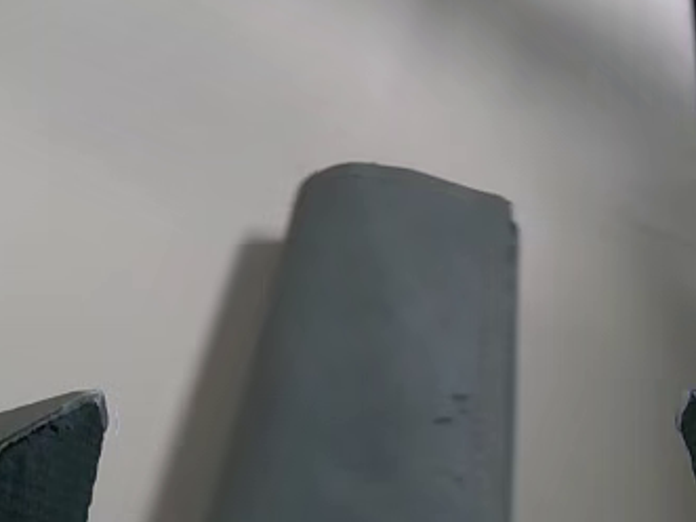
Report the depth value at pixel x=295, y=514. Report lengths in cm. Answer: 14.1 cm
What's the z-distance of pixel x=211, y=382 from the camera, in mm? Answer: 193 mm
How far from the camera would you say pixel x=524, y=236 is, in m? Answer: 0.249 m
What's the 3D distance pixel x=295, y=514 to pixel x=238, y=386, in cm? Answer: 5.7 cm
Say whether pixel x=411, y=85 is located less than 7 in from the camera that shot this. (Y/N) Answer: N
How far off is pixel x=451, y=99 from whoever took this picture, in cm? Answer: 28.9 cm
